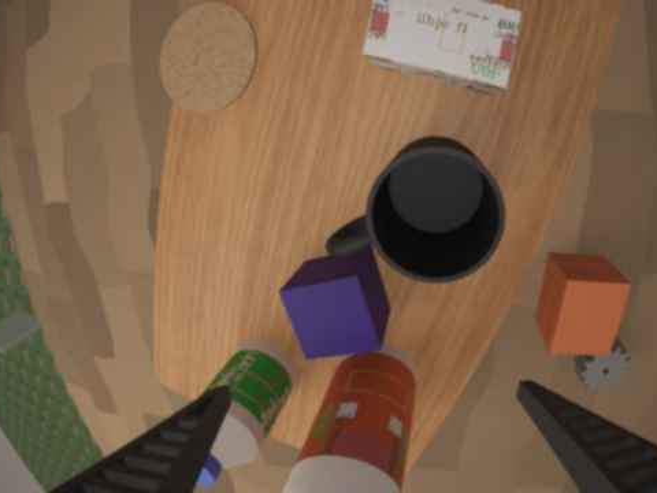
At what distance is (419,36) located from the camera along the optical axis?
0.543ft

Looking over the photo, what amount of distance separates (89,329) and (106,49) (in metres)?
0.324

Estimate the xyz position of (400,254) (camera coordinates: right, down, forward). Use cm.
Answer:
(3.9, 0.4, 20.8)

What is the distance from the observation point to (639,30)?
17.4 cm

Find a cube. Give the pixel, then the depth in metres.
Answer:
(337, 306), 0.241 metres

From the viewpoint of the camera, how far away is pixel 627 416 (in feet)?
0.876

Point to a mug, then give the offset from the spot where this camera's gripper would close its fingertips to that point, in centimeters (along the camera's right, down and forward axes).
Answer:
(429, 214), offset (5.5, -6.2, 15.8)

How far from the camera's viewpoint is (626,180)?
0.212 metres

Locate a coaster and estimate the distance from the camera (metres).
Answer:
(208, 58), 0.258 metres

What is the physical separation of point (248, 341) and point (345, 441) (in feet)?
0.526

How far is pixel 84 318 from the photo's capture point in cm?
41.0

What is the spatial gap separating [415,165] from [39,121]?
1.294 feet

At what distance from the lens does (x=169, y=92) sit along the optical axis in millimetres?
276

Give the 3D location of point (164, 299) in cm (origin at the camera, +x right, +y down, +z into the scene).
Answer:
(-15.9, 5.1, 35.4)

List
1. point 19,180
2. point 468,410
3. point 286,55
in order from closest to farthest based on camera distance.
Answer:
point 286,55, point 468,410, point 19,180

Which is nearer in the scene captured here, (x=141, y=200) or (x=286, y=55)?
(x=286, y=55)

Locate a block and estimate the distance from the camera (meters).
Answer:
(581, 304), 0.203 meters

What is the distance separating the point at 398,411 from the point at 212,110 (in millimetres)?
253

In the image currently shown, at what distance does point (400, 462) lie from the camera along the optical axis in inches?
8.26

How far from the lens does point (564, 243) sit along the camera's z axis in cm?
24.0

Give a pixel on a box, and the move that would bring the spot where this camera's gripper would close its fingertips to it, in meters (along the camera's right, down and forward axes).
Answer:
(445, 41), offset (0.043, -0.139, 0.066)

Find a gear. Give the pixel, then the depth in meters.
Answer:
(602, 367), 0.238 meters

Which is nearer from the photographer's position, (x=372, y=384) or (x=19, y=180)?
(x=372, y=384)
